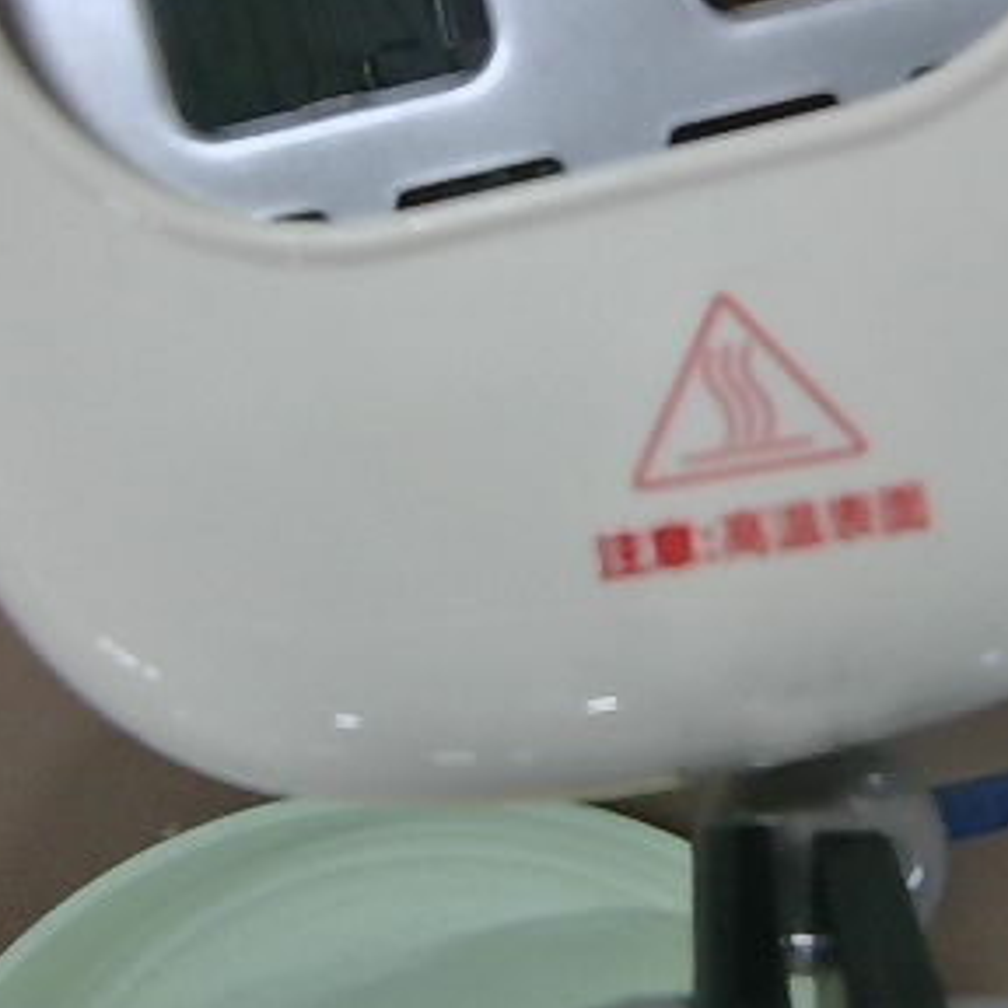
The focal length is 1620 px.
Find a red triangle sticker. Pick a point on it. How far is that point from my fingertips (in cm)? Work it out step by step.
Where the fingertips would meet: at (801, 944), depth ≈ 16.0 cm
Red triangle sticker: at (747, 414), depth ≈ 12.4 cm
Forward = object depth − fingertip depth = 12.4 − 16.0 = -3.6 cm
Right of the fingertips ≈ -0.7 cm
Down from the fingertips ≈ -5.4 cm
Distance = √(forward² + right² + down²) = √((-3.6)² + (-0.7)² + (-5.4)²) = 6.5 cm
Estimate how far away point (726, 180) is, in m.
0.124
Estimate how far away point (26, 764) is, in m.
0.283
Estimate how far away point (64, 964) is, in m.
0.266
